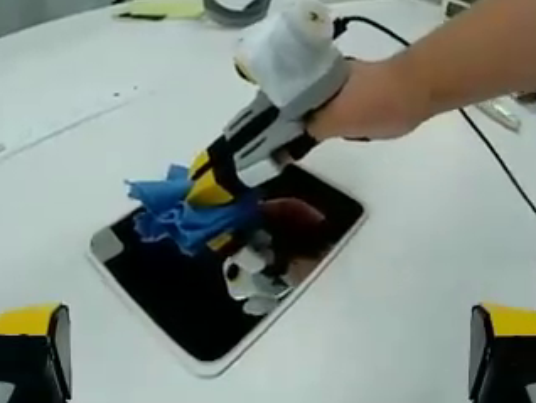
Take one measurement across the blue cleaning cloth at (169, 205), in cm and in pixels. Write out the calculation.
Real span ≈ 10.8 cm
Edge pixels: (129, 194), (244, 227)
Span in pixels = √((244 − 129)² + (227 − 194)²) = 120 px
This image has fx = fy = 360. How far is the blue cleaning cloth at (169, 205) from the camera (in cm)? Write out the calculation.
Distance from the camera = focal length × real span ÷ span in pixels = 360 × 10.8 ÷ 120 = 32.4 cm
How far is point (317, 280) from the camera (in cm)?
28.7
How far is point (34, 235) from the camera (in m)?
0.287
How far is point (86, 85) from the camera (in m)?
0.532
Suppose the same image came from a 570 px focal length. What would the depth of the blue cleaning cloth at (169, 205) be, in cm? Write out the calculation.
Distance from the camera = focal length × real span ÷ span in pixels = 570 × 10.8 ÷ 120 = 51.3 cm
